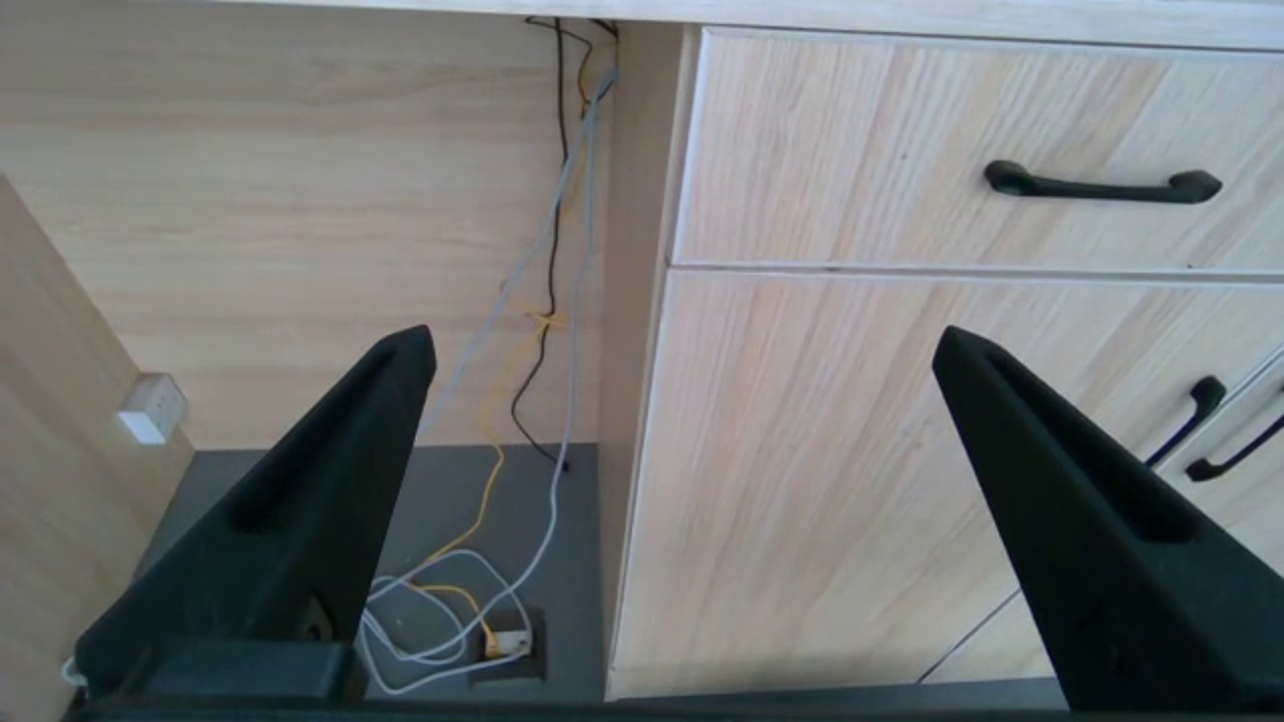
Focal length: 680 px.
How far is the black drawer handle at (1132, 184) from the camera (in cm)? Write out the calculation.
Real span ≈ 12.2 cm
Edge pixels: (983, 177), (1220, 189)
Span in pixels = sqrt((1220 - 983)^2 + (189 - 177)^2) = 237 px
Distance from the camera = focal length * real span / span in pixels = 680 * 12.2 / 237 = 35.0 cm
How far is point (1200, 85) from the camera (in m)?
0.318
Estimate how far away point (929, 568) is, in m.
0.668
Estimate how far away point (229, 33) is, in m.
0.732
